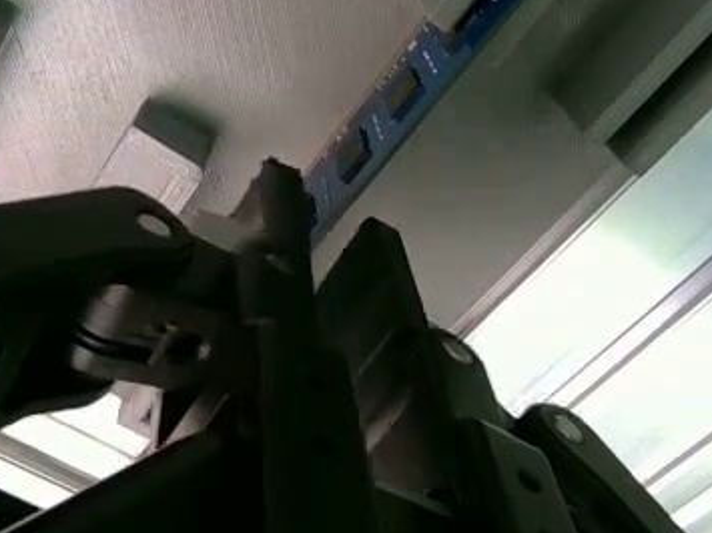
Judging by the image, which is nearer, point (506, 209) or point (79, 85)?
point (79, 85)

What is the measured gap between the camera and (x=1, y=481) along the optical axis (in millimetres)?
224

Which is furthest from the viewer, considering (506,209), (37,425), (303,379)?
(37,425)

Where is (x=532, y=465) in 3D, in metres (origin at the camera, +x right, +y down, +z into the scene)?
(0.022, 0.025, 0.103)

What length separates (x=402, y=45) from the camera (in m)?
0.16

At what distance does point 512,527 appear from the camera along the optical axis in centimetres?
8.8

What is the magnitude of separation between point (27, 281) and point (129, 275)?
18 millimetres

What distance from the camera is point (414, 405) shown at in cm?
11.8

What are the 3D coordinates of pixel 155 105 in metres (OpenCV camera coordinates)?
(-0.041, -0.033, 0.162)

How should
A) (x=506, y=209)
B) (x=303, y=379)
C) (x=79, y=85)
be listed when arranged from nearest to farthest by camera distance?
(x=303, y=379)
(x=79, y=85)
(x=506, y=209)

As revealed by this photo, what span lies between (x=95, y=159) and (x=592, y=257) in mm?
117

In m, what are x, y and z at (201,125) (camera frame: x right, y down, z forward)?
(-0.032, -0.030, 0.165)

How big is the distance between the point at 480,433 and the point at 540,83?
88 millimetres

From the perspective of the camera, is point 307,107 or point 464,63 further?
point 307,107

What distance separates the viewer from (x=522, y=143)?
17.4cm

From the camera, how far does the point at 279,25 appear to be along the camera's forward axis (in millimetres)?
156

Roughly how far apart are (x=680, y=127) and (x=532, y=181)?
37mm

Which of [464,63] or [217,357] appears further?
[464,63]

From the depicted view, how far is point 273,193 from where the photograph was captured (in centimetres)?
13.8

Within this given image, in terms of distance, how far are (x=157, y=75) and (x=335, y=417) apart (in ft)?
0.31

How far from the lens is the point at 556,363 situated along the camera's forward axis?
213 mm

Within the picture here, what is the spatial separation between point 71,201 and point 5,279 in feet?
0.08

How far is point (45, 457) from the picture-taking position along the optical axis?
0.22 metres
